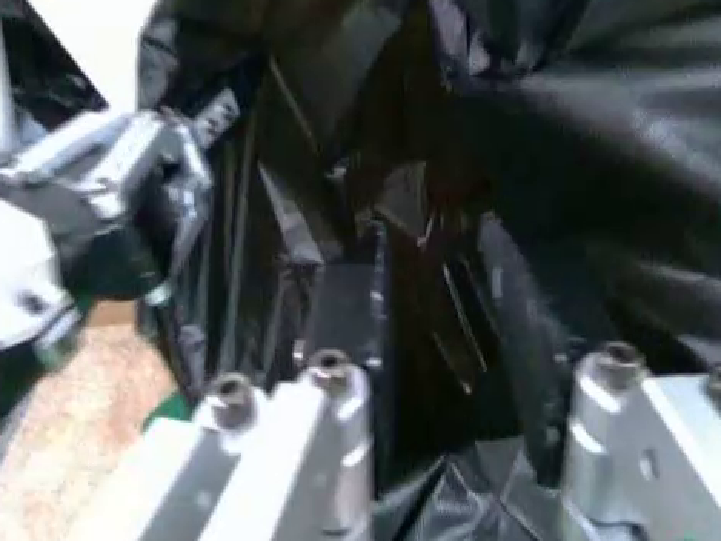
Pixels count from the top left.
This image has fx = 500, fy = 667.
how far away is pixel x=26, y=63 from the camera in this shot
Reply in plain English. Relative to the camera, pixel x=26, y=63 sits at a depth of 34.7 inches.
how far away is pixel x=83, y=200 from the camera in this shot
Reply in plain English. Relative to the camera, pixel x=83, y=200 sits at a depth of 7.6 inches.
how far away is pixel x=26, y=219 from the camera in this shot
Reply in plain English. Relative to the camera, pixel x=26, y=219 sits at a depth of 7.3 inches.
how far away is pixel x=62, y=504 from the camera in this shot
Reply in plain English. Relative to the camera, pixel x=62, y=504 sits at a depth of 27.3 inches.
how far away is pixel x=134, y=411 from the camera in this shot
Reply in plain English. Relative to the camera, pixel x=134, y=411 sits at a depth of 28.3 inches.
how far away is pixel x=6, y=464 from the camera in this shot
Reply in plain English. Relative to the camera, pixel x=6, y=464 sits at a depth of 30.1 inches.
